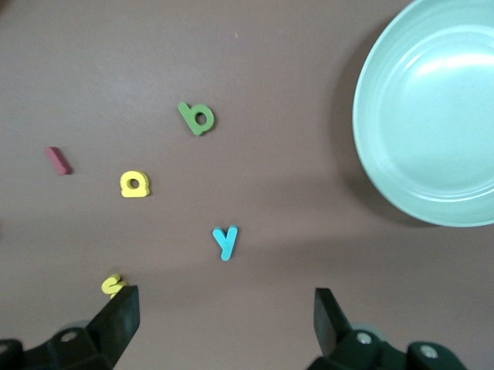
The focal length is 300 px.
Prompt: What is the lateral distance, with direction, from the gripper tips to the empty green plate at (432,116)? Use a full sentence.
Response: To be in line with the empty green plate at (432,116), the fingertips should slide 0.174 meters to the right.

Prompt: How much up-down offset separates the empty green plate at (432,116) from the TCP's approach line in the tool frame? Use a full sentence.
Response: In the eye-in-hand camera, the up/down gap between the gripper's aim and the empty green plate at (432,116) is 0.109 meters up.

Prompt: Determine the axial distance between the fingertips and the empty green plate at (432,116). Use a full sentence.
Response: The forward distance from the fingertips along the gripper's axis to the empty green plate at (432,116) is 0.110 meters.

